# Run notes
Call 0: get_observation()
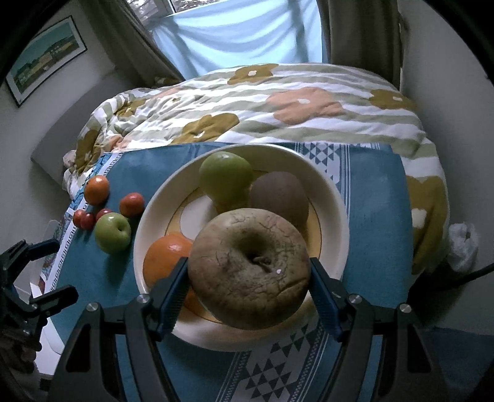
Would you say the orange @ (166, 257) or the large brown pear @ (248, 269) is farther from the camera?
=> the orange
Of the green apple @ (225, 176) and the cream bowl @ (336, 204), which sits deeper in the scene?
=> the green apple
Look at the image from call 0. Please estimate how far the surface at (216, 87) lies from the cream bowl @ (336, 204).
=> 103.9 cm
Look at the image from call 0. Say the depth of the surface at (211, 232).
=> 9.5 cm
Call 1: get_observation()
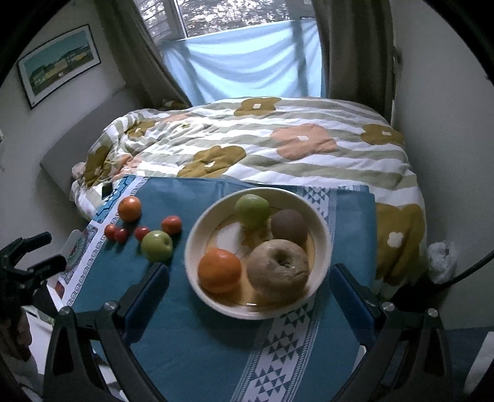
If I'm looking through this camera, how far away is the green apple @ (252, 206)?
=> 26.4 cm
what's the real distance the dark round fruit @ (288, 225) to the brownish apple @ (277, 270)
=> 7.9 cm
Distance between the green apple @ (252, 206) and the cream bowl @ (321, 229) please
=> 10.1 cm
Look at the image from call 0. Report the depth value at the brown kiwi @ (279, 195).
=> 15.0 cm
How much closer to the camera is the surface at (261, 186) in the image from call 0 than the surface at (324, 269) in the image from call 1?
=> 4.3 cm
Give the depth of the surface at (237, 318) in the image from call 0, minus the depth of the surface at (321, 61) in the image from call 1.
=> -90.8 cm
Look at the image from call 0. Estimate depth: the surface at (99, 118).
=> 76.0 cm
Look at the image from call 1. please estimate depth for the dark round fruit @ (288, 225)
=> 24.5 cm
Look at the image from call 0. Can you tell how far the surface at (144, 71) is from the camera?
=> 118.8 cm
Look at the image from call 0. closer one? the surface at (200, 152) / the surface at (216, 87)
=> the surface at (200, 152)
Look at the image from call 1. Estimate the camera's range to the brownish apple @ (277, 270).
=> 18.2 cm
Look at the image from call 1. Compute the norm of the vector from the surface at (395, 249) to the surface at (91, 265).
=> 76.1 cm
